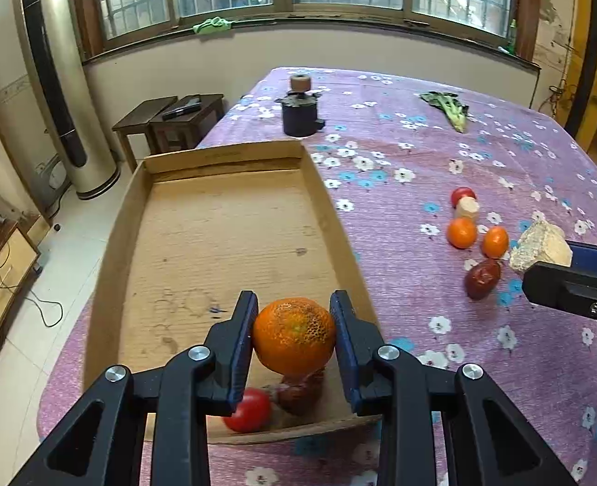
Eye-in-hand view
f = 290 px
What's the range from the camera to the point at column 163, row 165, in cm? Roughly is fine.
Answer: roughly 31 centimeters
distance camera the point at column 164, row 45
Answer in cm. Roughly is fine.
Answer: roughly 118 centimeters
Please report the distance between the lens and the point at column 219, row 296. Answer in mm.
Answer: roughly 230 millimeters
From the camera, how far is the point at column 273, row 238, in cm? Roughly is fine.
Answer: roughly 28 centimeters
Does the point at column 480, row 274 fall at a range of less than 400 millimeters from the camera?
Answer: yes
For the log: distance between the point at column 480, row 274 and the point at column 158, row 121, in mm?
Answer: roughly 1429 millimeters
